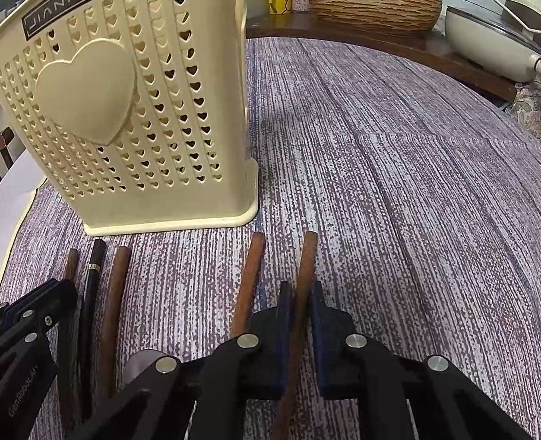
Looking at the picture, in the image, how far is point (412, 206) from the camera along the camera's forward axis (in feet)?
0.521

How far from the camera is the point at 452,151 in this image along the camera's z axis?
194mm

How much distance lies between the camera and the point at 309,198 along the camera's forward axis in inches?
6.61

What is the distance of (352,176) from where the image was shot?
178 mm

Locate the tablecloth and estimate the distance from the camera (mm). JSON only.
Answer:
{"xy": [428, 203], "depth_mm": 159}

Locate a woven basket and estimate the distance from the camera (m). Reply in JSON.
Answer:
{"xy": [372, 2], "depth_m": 0.416}

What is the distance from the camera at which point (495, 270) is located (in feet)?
0.400

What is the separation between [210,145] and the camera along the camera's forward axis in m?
0.116

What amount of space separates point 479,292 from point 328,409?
10.8 cm

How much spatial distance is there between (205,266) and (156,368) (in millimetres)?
82

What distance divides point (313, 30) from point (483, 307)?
635mm

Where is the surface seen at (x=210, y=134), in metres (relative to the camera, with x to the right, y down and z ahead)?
(-0.027, -0.037, 0.111)

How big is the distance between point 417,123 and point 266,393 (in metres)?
0.261

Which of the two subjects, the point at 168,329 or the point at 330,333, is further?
the point at 168,329

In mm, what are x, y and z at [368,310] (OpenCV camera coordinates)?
(48, 45, 121)

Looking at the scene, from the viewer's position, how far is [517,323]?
9.7 centimetres

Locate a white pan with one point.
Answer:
(497, 43)

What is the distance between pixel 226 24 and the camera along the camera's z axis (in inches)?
2.91

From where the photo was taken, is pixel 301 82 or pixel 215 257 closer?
pixel 215 257
